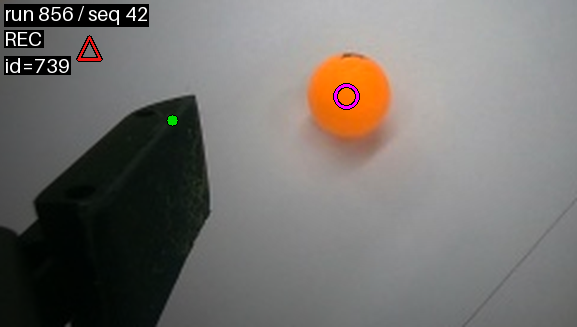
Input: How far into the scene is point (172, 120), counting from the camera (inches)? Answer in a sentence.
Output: The camera is separated from point (172, 120) by 3.7 in.
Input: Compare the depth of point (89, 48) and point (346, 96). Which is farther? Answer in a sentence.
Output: Out of point (89, 48) and point (346, 96), the one further from the camera is point (89, 48).
